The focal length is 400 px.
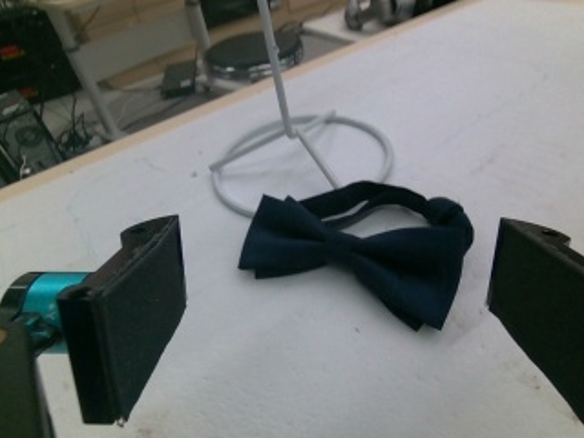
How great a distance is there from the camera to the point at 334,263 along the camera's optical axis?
0.222 meters

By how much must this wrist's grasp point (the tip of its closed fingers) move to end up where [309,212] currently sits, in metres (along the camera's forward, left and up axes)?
(0.115, 0.001, 0.011)

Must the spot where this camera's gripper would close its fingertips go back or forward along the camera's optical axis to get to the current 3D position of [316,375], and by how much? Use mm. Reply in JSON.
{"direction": "forward", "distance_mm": 65}

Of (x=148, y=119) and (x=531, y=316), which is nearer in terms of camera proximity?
(x=531, y=316)

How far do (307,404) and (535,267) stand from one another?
0.120 m

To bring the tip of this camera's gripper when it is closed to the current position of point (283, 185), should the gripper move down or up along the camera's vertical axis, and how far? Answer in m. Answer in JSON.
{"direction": "up", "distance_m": 0.032}

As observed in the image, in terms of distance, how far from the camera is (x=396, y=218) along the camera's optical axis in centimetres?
24.6

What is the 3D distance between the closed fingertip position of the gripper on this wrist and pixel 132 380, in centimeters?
6.2

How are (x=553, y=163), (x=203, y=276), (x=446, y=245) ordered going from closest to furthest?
(x=446, y=245)
(x=203, y=276)
(x=553, y=163)

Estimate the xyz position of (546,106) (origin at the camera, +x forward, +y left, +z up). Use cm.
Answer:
(31.6, -20.6, 9.1)

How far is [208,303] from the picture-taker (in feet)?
0.715

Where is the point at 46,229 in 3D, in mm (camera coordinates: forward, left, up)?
(294, 182, -7)

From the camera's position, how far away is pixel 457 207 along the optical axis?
0.719ft

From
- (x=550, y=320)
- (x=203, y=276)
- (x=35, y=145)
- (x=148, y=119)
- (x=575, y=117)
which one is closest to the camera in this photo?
(x=550, y=320)

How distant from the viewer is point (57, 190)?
33.4 cm

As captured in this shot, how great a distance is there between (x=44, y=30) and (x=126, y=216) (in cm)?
247.2

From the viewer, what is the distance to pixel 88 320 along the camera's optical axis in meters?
0.063

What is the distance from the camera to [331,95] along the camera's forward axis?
0.388 metres

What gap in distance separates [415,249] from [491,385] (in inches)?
2.63

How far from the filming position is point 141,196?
308 millimetres

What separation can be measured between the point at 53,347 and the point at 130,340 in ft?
0.044

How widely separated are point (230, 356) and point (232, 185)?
0.144 meters

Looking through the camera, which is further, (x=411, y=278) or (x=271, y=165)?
(x=271, y=165)

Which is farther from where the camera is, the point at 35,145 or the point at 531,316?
the point at 35,145

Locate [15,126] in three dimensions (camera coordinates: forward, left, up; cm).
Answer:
(135.2, 94.1, 31.4)

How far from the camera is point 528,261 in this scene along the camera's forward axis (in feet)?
0.274
